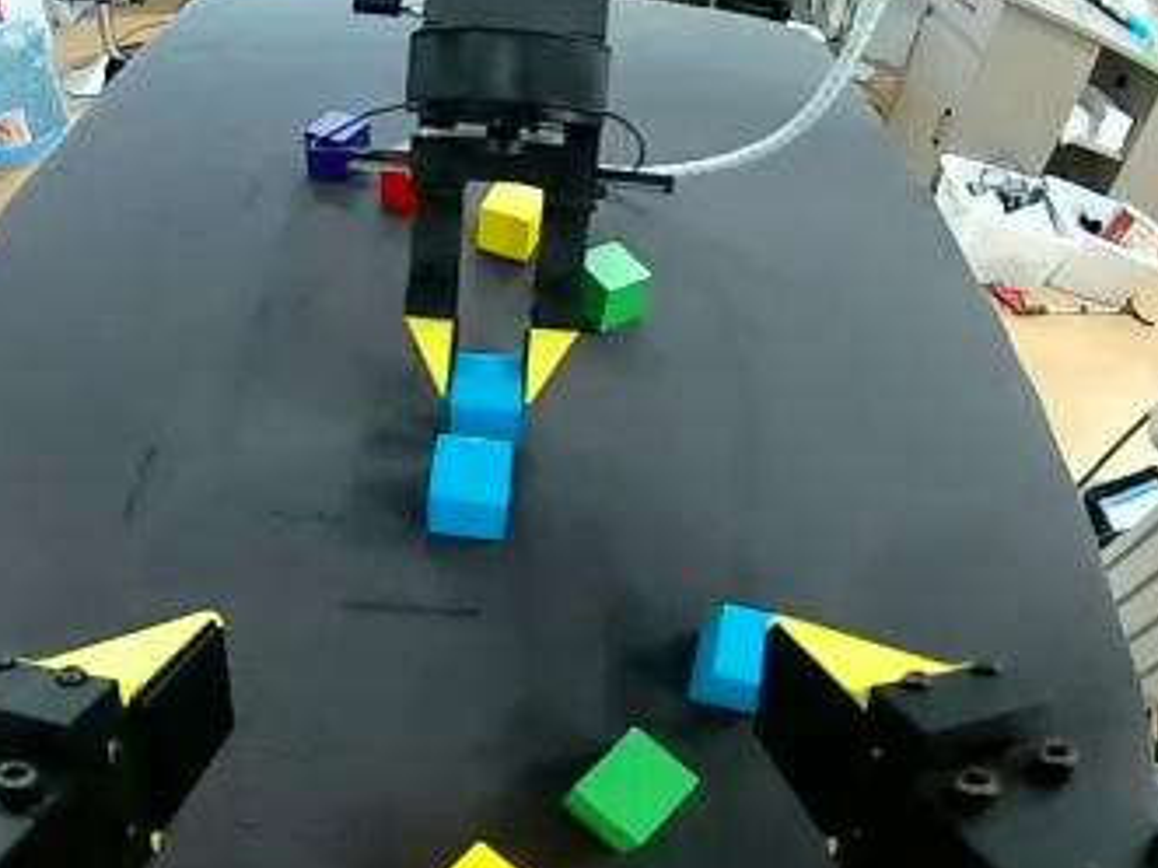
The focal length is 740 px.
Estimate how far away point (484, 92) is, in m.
0.225
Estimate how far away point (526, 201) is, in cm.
40.3
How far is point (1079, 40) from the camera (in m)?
1.373
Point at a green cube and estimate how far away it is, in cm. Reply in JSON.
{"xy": [641, 782], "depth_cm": 20.6}
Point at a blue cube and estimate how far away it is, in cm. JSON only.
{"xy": [470, 481], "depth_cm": 28.1}
